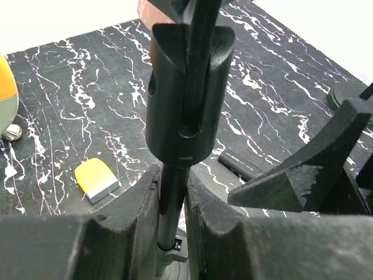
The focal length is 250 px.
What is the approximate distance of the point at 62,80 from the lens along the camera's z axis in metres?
0.445

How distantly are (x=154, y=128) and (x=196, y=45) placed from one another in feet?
0.097

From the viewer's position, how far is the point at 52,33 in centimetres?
50.5

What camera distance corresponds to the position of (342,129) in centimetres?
17.2

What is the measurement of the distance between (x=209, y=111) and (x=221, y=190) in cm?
30.7

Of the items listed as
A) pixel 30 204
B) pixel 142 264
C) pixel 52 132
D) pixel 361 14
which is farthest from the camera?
pixel 361 14

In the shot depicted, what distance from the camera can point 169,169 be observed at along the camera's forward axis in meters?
0.102

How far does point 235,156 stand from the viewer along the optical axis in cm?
39.2

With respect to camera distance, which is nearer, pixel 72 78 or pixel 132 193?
pixel 132 193

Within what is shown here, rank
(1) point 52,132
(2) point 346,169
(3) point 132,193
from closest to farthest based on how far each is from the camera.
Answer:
1. (3) point 132,193
2. (2) point 346,169
3. (1) point 52,132

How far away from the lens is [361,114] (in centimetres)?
16.4

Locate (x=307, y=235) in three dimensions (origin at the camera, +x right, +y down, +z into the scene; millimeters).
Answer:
(15, 12, 32)

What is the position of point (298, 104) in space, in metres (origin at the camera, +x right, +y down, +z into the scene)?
(0.217, -0.070, 0.498)

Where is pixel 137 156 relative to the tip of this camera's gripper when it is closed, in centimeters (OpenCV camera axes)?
(-6.6, 0.6, 23.2)

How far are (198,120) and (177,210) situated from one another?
2.36 inches

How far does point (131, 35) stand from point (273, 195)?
474 mm

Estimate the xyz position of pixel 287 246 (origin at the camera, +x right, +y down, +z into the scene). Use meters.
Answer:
(0.012, 0.013, 0.031)

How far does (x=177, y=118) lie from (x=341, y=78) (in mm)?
609

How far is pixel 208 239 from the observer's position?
5.5 cm

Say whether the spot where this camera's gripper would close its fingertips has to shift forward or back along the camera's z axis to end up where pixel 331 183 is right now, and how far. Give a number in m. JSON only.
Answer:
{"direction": "forward", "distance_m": 0.050}

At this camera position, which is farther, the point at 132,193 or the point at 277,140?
the point at 277,140

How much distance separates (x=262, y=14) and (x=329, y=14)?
0.519 feet

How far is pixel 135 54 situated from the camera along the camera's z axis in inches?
20.18

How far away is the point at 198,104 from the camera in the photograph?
0.074 m

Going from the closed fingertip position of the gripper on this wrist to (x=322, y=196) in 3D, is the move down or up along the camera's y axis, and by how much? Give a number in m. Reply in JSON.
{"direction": "down", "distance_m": 0.027}

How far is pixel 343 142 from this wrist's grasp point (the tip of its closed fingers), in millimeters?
120
